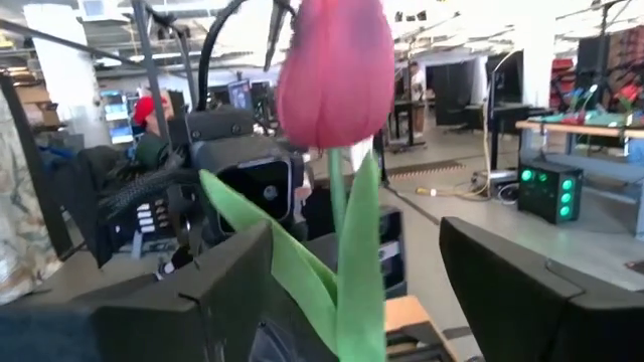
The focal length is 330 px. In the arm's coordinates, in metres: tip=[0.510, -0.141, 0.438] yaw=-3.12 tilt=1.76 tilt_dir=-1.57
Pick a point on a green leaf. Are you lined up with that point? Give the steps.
Green leaf: at (360, 288)
Where the gripper would land if it went straight down: (358, 329)
Gap right in the image ≈ 0.002 m
Gap up in the image ≈ 0.006 m
Image right, in the arm's axes = (cos(yaw), sin(yaw)) = (cos(-3.12), sin(-3.12)) = (-1.000, -0.022)
Image up, in the arm's axes = (-sin(yaw), cos(yaw)) = (0.022, -1.000)
Move = gap right * image right + gap up * image up = 0.002 * (-1.000, -0.022) + 0.006 * (0.022, -1.000) = (-0.002, -0.006) m
Target = tip + move = (0.510, -0.141) + (-0.002, -0.006) = (0.508, -0.147) m
Length of the move = sqrt((-0.002)^2 + (-0.006)^2) = 0.006 m
Lined up (within 0.02 m)? 0.006 < 0.02, so yes
